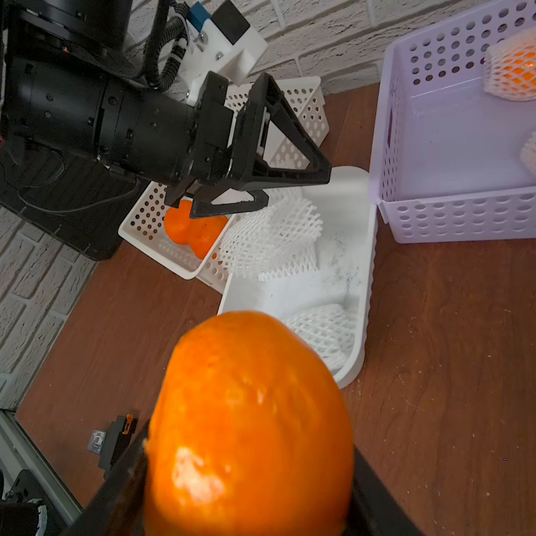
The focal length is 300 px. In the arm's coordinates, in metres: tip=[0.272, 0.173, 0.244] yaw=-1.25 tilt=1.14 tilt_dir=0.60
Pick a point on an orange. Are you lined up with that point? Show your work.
Orange: pixel (245, 418)
Spot straight below the gripper: (243, 434)
Error right in the image ≈ 0.020 m
Error up in the image ≈ -0.001 m
Image right, in the arm's axes = (cos(yaw), sin(yaw)) = (cos(-1.25), sin(-1.25)) = (0.315, -0.949)
Image up, in the arm's axes = (-sin(yaw), cos(yaw)) = (0.949, 0.315)
Move = error right × image right + error up × image up = 0.020 × (0.315, -0.949) + (-0.001) × (0.949, 0.315) = (0.005, -0.019) m
Target = tip + move = (0.272, 0.173) + (0.005, -0.019) = (0.277, 0.154) m
Length of the move = √(0.005² + (-0.019)²) = 0.01965 m
Lined up (within 0.02 m)? 0.01965 < 0.02, so yes
